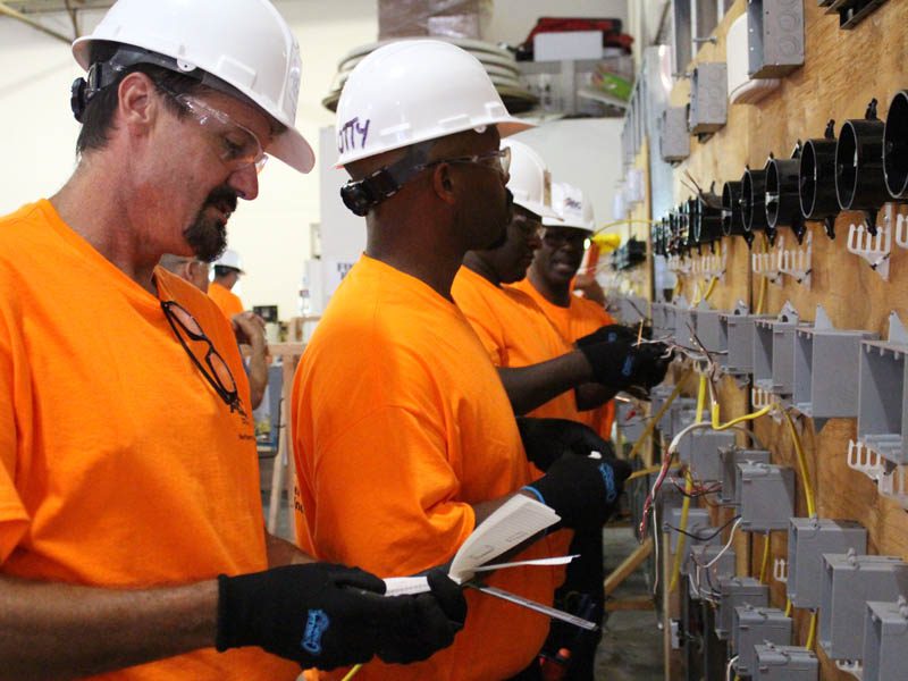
The physical width of the black work glove at (335, 615) comes out to 0.09 meters.
The span of the electrical junction box at (826, 370) along its longest direction is 0.12 meters.
A straight line from the black work glove at (335, 615) to the black round conduit fitting at (862, 166) would be 0.65 meters long.
From the viewpoint of this photo, the black work glove at (335, 615) is 1.25 meters away.
The physical length of the black round conduit fitting at (862, 166) comes to roughly 0.13 meters.
Measured in 3D, the distance from the white hard hat at (415, 99) to the electrical junction box at (826, 370) is 0.54 meters.
